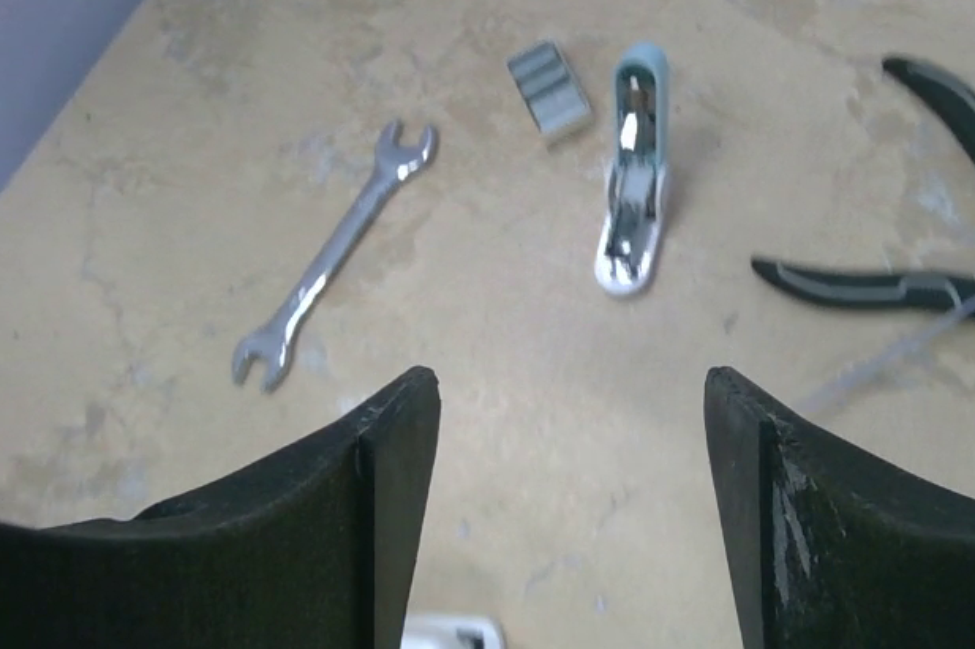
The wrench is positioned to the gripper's left.
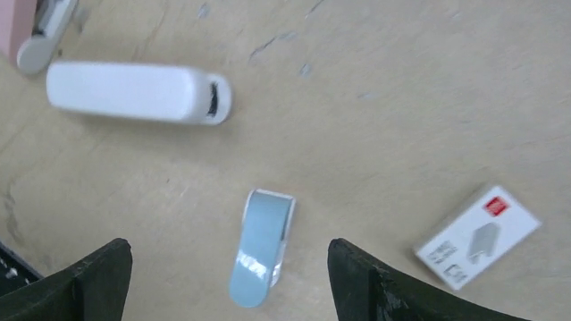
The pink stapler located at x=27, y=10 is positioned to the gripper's left.
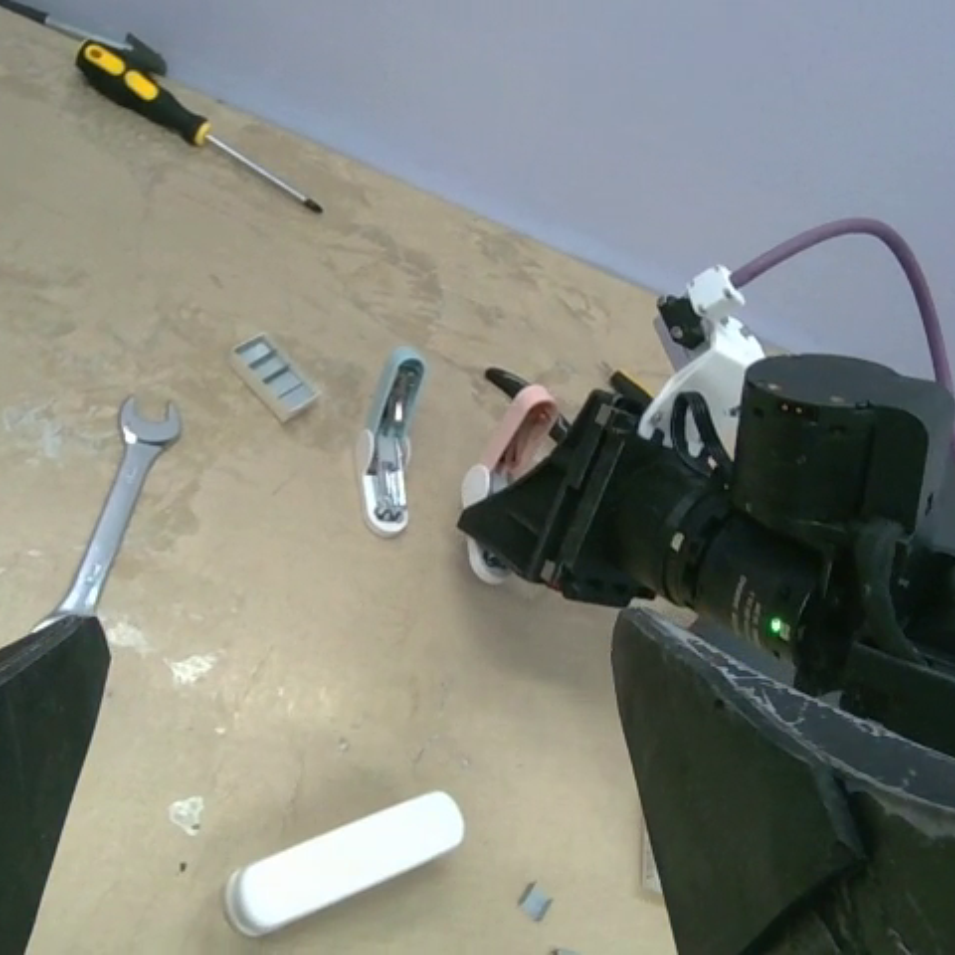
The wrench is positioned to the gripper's left.
